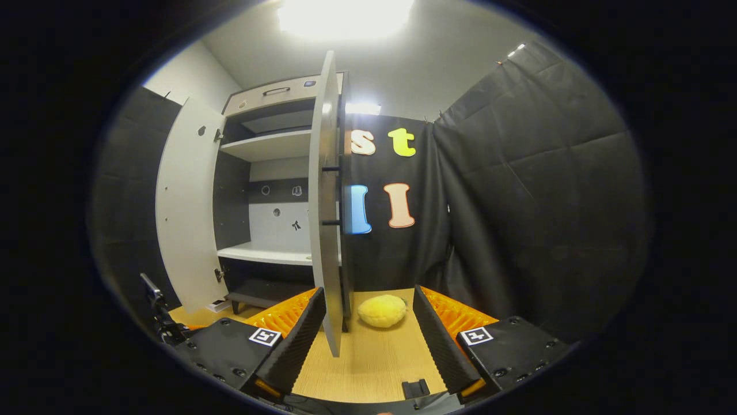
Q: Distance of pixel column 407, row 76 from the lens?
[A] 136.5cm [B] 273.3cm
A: [A]
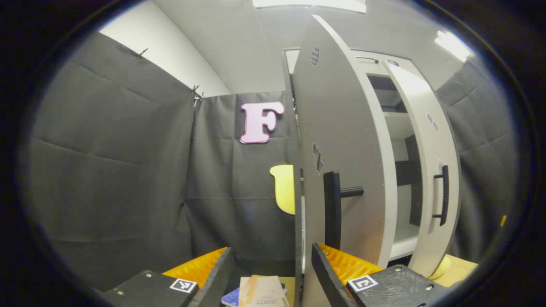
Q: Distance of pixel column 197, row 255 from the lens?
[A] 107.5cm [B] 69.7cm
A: [B]
